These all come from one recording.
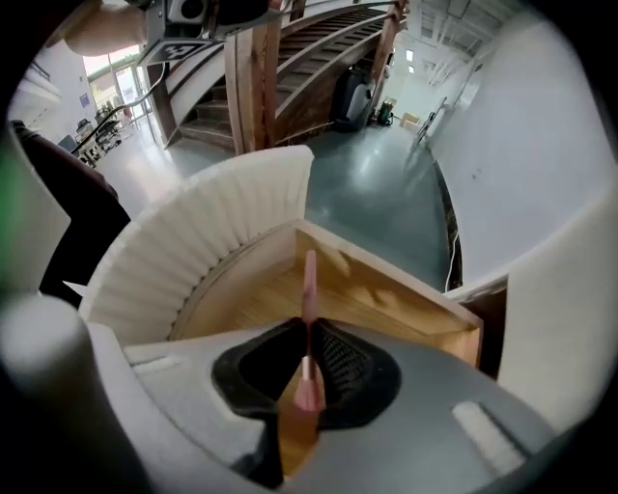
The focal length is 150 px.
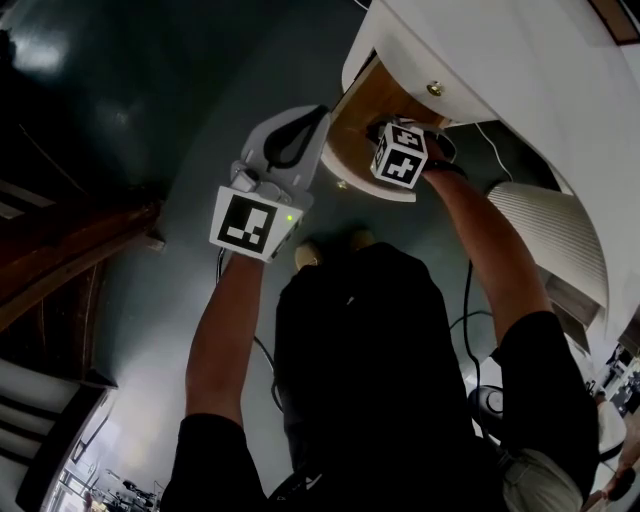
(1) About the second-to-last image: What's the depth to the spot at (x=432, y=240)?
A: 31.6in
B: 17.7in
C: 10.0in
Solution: A
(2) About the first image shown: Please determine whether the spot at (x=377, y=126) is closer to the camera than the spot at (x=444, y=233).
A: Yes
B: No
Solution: B
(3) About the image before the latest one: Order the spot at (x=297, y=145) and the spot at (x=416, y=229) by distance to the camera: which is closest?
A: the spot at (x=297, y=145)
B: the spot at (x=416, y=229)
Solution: B
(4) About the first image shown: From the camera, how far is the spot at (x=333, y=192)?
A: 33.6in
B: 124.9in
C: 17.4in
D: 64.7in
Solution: A
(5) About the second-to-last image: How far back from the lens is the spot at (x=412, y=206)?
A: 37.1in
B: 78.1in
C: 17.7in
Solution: A
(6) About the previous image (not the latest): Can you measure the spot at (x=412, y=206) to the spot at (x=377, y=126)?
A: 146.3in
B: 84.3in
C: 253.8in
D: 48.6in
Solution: B
